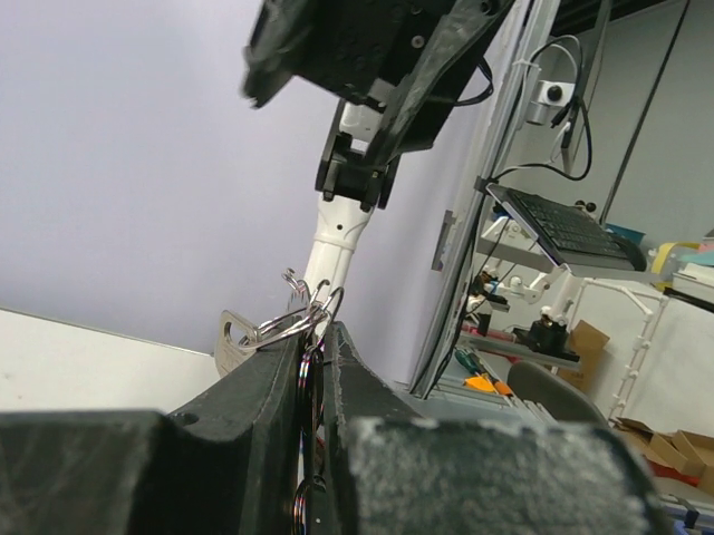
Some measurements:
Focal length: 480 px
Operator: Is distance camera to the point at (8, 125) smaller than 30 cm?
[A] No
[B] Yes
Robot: A
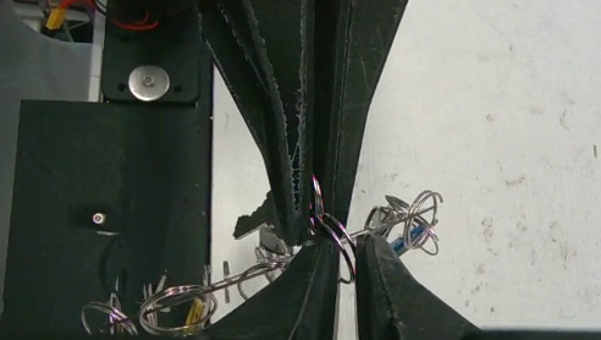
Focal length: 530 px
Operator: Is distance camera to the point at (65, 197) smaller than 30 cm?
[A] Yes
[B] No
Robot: B
